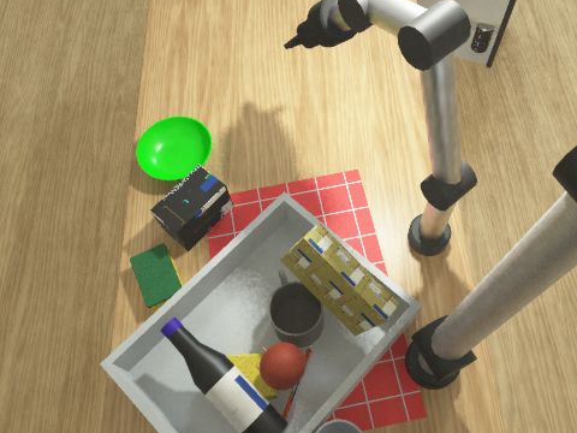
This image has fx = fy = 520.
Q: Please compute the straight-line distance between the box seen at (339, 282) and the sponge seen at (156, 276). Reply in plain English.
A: Somewhere around 34 cm.
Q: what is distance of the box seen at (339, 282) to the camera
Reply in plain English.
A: 74 cm.
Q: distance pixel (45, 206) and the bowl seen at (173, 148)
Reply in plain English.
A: That's roughly 109 cm.
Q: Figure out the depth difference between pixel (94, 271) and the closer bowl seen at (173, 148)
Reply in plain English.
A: It's 73 cm deeper.
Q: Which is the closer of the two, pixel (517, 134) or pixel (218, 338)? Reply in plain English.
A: Going with pixel (218, 338).
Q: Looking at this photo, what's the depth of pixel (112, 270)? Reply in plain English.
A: I'd say 179 cm.
